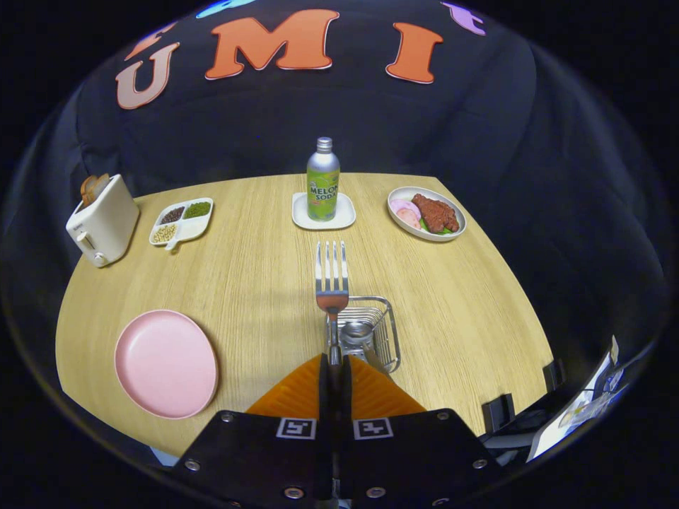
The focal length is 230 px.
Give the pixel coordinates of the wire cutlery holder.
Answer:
(389, 333)

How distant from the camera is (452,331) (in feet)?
1.061

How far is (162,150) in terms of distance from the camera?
1.759 feet

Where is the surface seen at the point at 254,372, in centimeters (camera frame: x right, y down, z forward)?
(-11.7, 18.5, 26.5)

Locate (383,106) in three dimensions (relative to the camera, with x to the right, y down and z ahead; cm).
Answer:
(13.1, -50.1, 53.8)

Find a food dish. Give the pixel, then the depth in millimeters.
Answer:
(427, 213), 495 millimeters

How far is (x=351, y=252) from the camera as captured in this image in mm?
438

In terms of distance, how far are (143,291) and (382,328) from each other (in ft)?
1.458

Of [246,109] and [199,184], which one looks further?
[199,184]

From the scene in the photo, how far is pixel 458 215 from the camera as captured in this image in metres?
0.508

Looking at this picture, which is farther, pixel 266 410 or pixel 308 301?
pixel 308 301

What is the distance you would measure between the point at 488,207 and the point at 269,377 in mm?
939

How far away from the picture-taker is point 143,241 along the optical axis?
1.380 ft

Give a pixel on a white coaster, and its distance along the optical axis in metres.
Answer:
[301,215], 0.509 metres

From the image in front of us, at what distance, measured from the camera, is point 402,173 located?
0.757 metres

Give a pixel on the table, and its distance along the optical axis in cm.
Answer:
(245,276), 38.4 cm

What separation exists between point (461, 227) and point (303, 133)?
0.529 meters

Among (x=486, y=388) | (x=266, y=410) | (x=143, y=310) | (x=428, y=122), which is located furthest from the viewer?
(x=428, y=122)

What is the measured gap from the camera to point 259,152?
63.3 cm

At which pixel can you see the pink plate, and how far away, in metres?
(166, 365), 0.237 metres

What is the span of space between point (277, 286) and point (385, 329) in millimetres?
192

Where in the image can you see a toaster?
[104, 220]

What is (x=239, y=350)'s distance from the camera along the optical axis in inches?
11.29
